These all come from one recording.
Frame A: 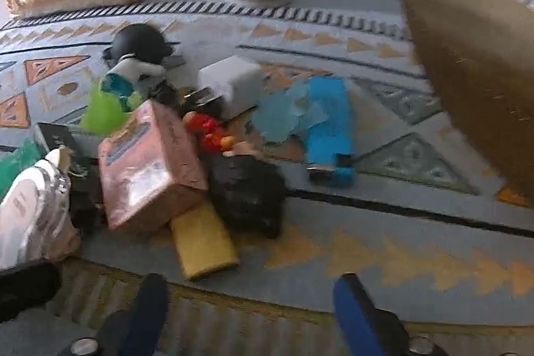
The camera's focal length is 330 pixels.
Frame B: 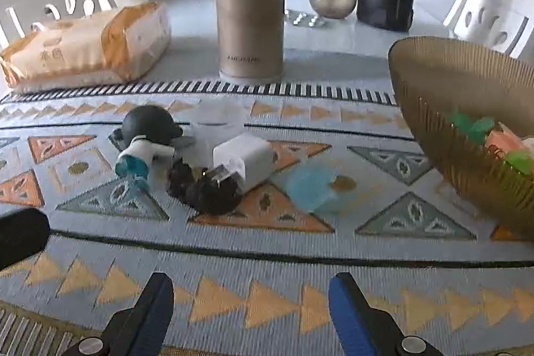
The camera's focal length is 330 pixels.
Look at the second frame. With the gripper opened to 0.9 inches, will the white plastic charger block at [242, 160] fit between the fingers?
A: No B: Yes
A
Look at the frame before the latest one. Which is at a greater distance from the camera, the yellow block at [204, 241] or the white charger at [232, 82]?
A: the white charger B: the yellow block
A
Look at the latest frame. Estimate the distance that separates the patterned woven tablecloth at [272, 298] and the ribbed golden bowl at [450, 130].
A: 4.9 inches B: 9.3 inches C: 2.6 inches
A
